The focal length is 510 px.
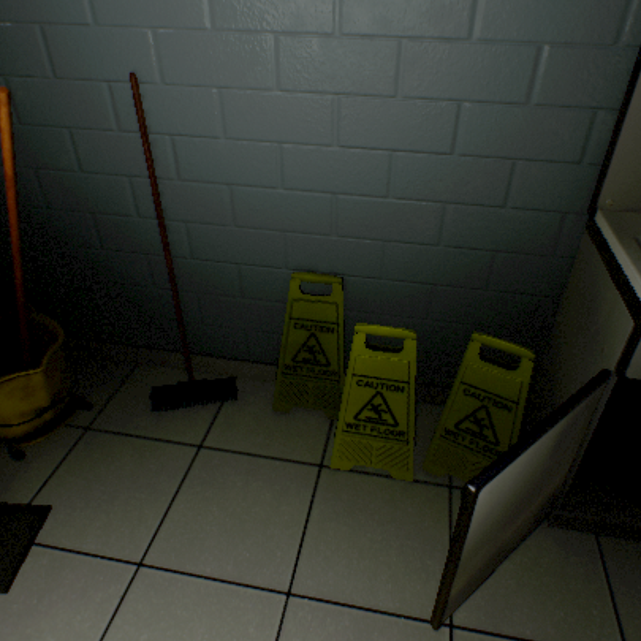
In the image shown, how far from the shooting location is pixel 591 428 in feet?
4.79

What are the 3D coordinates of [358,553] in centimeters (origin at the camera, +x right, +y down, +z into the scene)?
(13, 78, 170)

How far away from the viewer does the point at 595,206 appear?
163 centimetres

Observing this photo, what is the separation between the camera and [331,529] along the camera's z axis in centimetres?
178

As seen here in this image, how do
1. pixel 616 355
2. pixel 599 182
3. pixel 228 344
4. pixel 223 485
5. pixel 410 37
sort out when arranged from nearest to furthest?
pixel 616 355 → pixel 410 37 → pixel 599 182 → pixel 223 485 → pixel 228 344

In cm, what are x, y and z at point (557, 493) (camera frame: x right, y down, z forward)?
(77, 56, 163)

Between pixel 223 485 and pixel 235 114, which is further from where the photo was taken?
pixel 223 485

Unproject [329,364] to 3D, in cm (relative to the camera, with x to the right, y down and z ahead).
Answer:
(4, 18, 210)

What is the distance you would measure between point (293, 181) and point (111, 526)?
1.37m

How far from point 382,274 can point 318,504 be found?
0.89 meters

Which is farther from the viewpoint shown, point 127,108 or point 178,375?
point 178,375

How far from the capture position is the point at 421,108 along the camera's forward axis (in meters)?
1.59

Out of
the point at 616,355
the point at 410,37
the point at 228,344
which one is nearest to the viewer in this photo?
the point at 616,355

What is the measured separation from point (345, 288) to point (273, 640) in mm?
1217

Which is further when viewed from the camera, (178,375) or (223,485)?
(178,375)

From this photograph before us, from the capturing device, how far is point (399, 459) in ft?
6.22

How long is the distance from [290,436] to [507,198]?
1.25 meters

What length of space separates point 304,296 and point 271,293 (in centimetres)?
17

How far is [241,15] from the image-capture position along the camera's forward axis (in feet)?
5.08

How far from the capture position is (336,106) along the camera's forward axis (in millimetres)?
1643

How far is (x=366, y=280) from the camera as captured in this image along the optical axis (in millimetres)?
1996

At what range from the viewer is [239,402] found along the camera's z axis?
2.28m

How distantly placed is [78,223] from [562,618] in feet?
7.39
